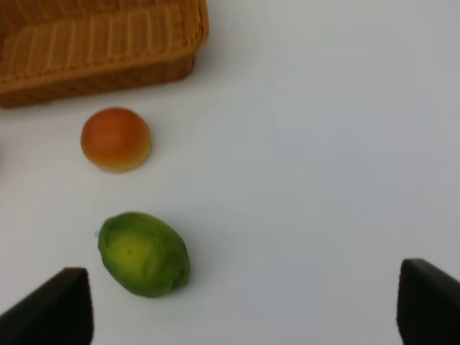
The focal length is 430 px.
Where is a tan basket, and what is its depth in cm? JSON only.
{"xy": [66, 48], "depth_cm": 55.4}
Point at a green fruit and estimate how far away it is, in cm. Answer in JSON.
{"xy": [144, 254], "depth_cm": 32.6}
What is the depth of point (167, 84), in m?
0.500
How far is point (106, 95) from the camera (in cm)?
50.2
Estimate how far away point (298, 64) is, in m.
0.492
